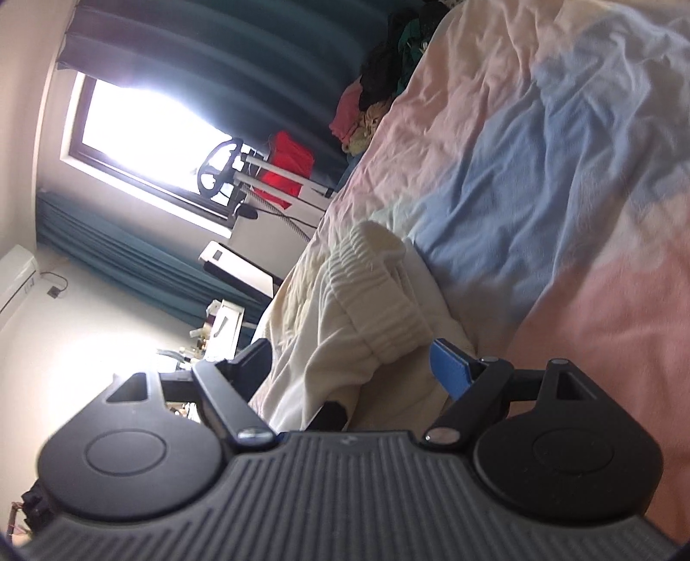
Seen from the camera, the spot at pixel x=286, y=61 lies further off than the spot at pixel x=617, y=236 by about 121 centimeters.
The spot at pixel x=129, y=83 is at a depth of 127 centimeters.
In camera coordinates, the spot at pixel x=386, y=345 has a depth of 18 centimeters.
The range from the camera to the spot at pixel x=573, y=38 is 22 centimeters.
